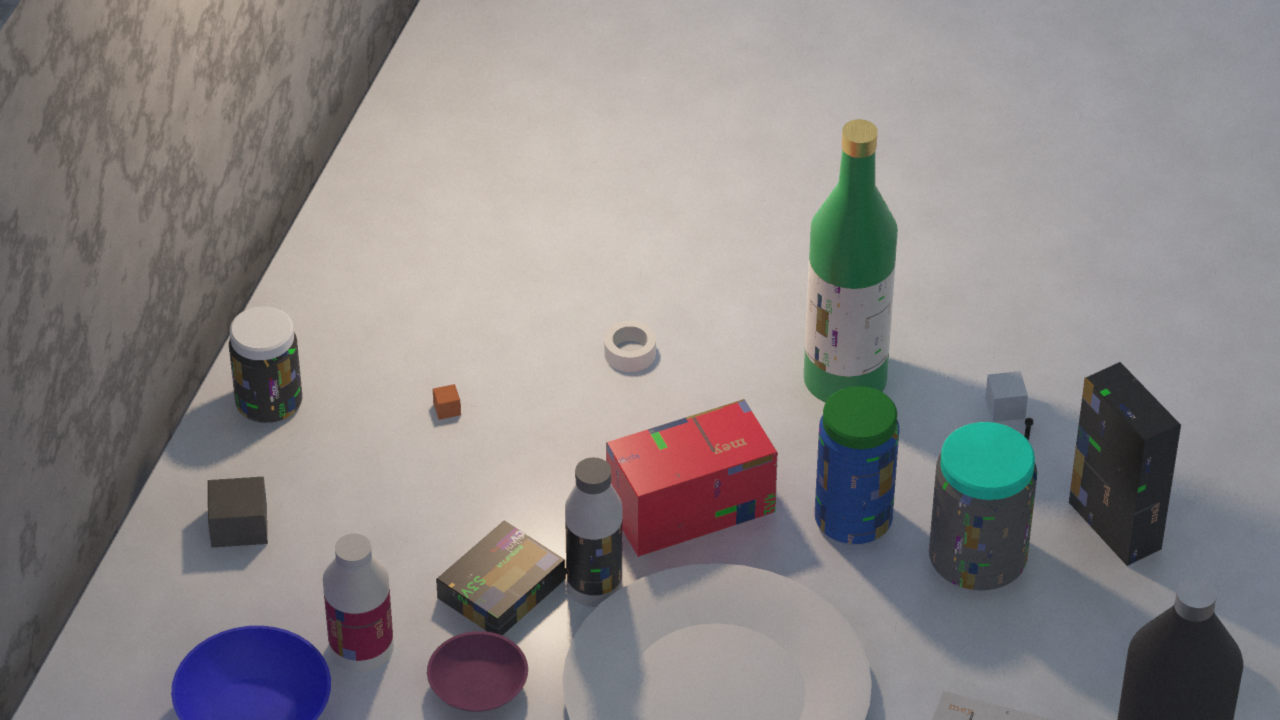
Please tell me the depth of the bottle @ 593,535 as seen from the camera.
306cm or so.
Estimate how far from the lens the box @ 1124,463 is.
Somewhere near 309cm.
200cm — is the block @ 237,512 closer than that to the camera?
No
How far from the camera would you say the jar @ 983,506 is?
The camera is 305cm from the jar @ 983,506.
